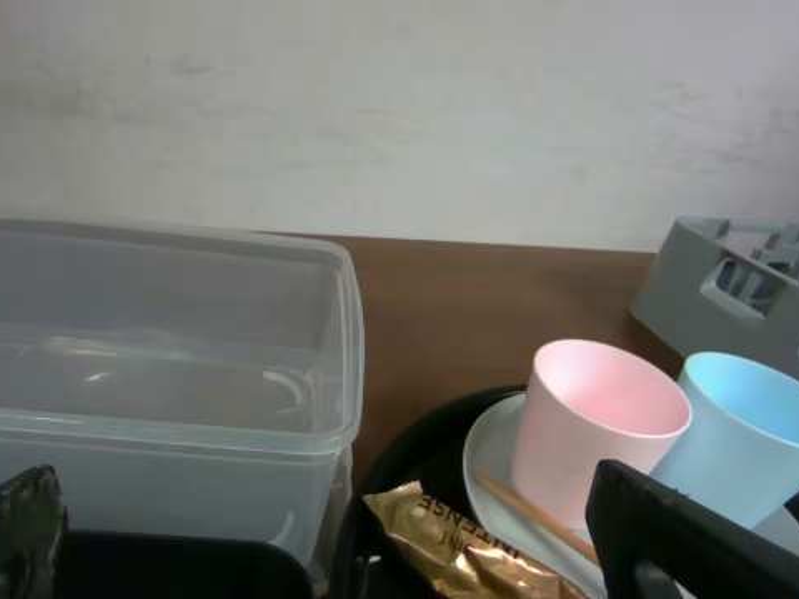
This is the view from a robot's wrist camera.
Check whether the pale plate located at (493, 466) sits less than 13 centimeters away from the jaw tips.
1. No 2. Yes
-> 1
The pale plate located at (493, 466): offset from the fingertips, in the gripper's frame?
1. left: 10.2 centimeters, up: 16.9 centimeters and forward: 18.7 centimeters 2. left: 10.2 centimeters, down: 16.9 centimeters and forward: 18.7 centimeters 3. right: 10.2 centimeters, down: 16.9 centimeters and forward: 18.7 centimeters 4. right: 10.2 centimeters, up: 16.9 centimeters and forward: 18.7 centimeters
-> 3
